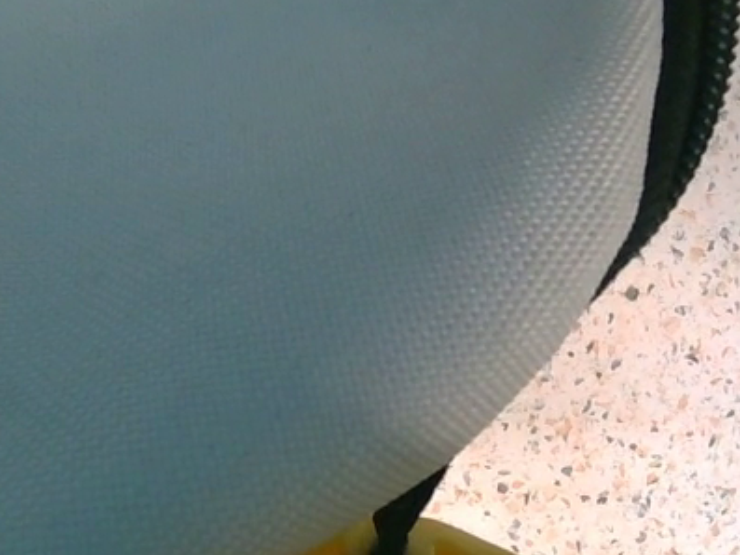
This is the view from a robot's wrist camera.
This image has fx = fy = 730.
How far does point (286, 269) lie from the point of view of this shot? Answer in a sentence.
From the lens, point (286, 269) is about 0.070 metres away.
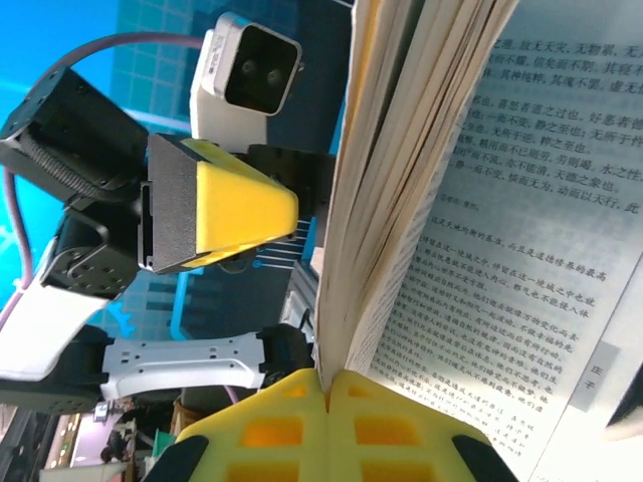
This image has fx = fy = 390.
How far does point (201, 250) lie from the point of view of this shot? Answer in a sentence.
From the lens, point (201, 250) is about 0.149 metres away.
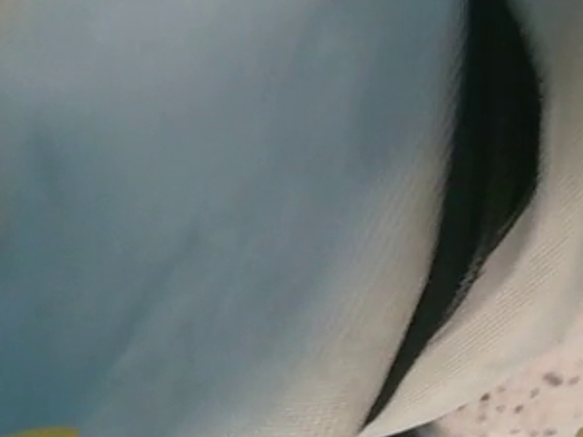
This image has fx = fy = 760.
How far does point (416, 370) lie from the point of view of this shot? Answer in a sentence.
From the lens, point (416, 370) is about 0.131 metres away.
